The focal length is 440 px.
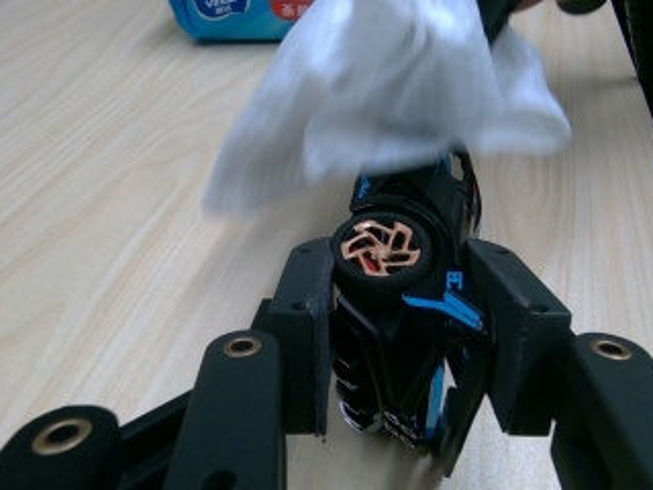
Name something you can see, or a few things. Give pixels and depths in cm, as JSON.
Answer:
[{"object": "toy car", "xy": [400, 307], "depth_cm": 8.8}]

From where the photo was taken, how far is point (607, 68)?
0.900 ft

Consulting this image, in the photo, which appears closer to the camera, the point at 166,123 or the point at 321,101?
the point at 321,101

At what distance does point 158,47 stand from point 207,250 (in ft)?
0.650

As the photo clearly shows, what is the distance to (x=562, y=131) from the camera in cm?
12.3

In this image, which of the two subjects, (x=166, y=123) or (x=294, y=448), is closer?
(x=294, y=448)

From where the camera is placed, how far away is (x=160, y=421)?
0.065 metres

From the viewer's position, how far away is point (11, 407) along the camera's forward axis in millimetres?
143

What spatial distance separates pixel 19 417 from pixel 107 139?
0.147 metres

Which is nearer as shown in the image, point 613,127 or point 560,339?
point 560,339

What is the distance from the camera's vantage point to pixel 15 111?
10.32 inches

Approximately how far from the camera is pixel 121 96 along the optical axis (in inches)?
10.58

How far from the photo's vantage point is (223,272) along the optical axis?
0.175 m

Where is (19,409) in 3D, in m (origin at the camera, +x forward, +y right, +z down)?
(0.143, -0.094, 0.051)

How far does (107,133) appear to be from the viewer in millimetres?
243

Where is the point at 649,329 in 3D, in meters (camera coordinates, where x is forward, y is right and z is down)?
(0.147, 0.114, 0.030)

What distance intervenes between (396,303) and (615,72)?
0.280m

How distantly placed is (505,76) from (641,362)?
0.088m
